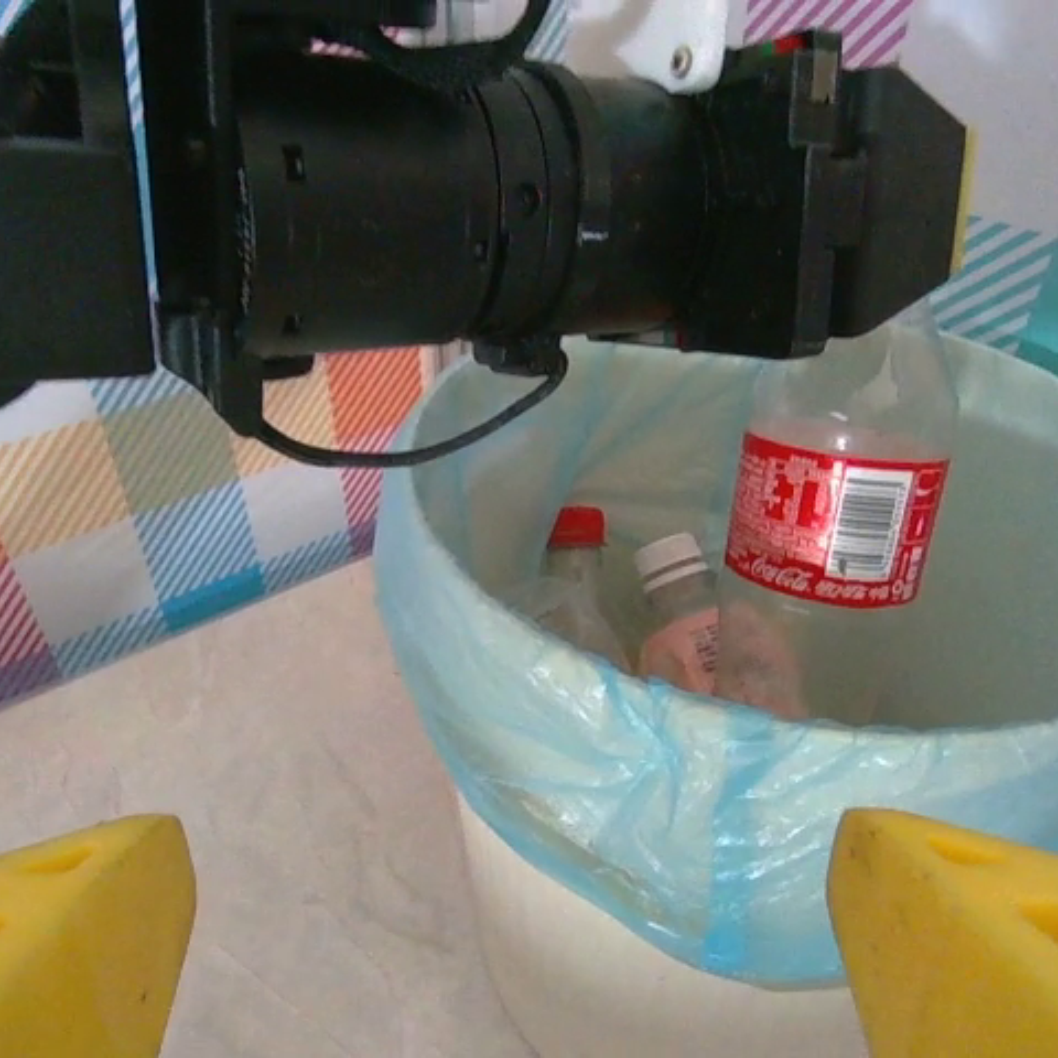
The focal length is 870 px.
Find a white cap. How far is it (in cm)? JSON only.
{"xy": [666, 560], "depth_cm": 39.0}
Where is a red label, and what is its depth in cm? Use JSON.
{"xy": [832, 530], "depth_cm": 25.6}
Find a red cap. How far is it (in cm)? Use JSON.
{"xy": [578, 527], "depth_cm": 40.6}
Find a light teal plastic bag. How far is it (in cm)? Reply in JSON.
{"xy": [686, 810], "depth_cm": 21.1}
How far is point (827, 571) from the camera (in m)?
0.260
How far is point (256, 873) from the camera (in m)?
0.497
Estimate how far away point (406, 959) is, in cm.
45.7
